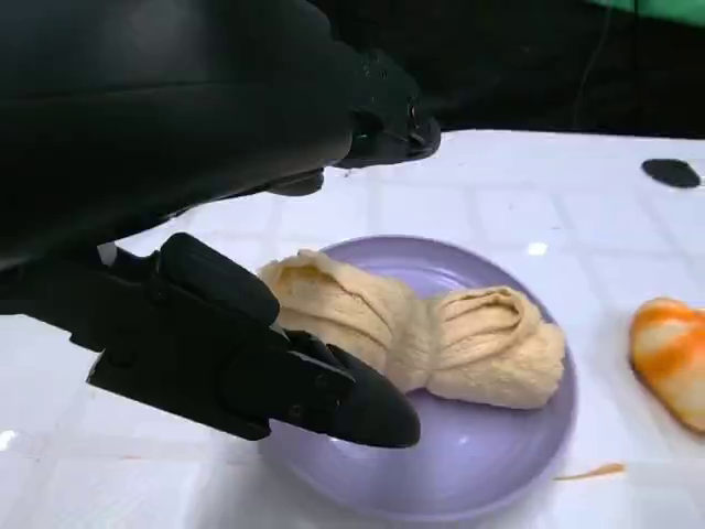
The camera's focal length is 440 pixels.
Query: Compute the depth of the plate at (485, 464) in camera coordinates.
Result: 0.231 m
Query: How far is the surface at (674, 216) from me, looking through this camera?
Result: 0.397 m
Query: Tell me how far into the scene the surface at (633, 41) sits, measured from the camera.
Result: 0.684 m
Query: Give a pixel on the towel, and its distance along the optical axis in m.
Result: (441, 336), 0.233 m
